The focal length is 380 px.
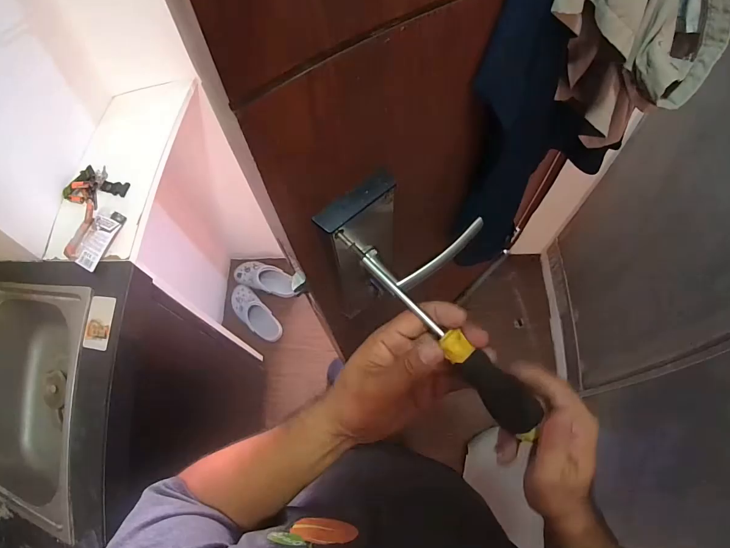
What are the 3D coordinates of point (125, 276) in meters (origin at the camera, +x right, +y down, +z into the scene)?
(-0.367, 0.008, 0.495)

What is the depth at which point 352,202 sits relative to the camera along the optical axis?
0.941ft

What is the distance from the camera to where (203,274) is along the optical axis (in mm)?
1159

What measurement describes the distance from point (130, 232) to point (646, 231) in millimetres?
1170

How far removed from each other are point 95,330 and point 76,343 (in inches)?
1.73

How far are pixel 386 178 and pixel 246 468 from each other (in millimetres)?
275

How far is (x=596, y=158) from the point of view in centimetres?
61.1

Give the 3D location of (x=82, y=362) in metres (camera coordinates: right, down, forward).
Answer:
(-0.422, 0.142, 0.437)

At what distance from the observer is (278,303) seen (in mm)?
1395

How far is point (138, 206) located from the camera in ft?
1.760

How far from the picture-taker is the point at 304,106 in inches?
7.47

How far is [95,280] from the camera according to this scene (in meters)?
0.483

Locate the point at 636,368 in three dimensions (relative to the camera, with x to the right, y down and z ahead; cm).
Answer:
(77.2, 27.7, 83.6)

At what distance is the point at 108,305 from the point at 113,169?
282mm

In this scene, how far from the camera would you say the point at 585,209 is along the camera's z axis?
107.4 centimetres

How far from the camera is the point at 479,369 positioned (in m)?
0.242
